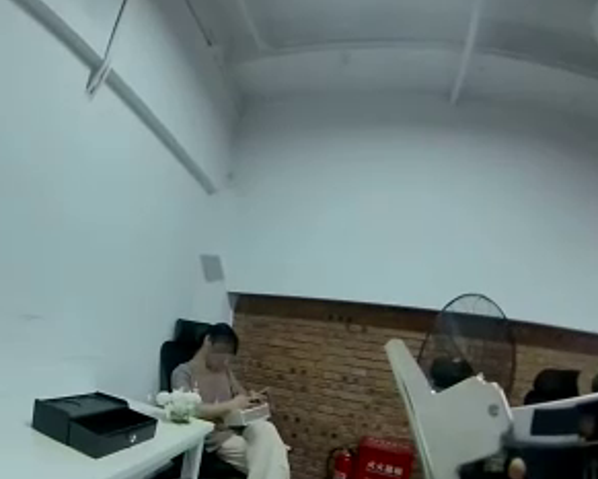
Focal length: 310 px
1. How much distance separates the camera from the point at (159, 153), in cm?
168.9 centimetres
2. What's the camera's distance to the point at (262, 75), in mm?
2618 millimetres
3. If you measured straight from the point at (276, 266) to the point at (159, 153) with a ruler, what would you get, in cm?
111.7 centimetres
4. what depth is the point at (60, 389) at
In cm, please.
85.2 centimetres
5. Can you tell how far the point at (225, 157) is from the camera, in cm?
253.4 centimetres
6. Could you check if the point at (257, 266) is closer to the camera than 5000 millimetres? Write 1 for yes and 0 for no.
1
